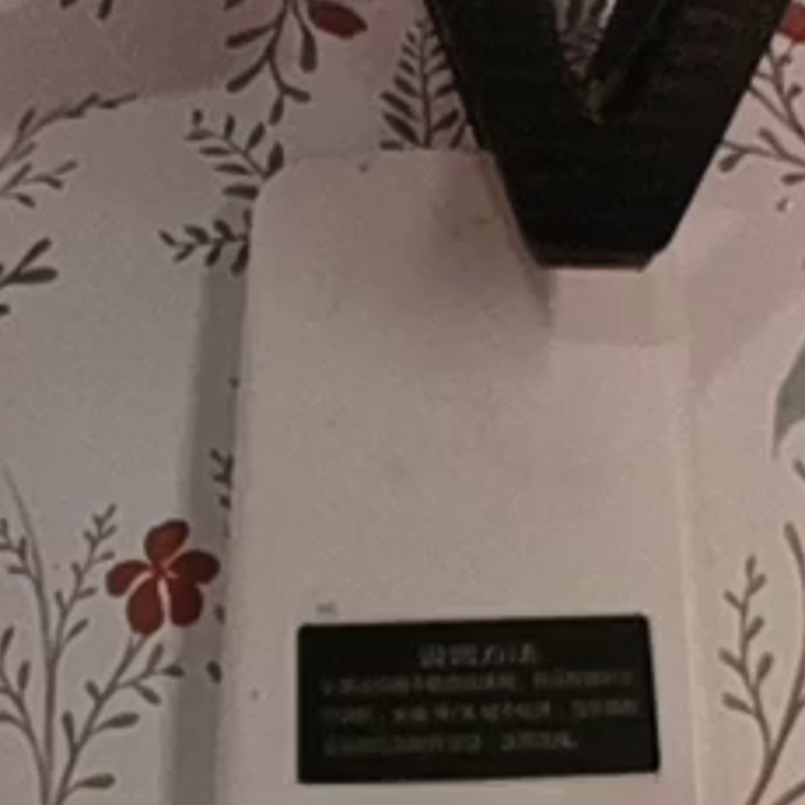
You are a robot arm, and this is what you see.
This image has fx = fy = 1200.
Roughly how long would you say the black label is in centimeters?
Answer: 3.7 cm
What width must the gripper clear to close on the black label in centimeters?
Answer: 1.7 cm
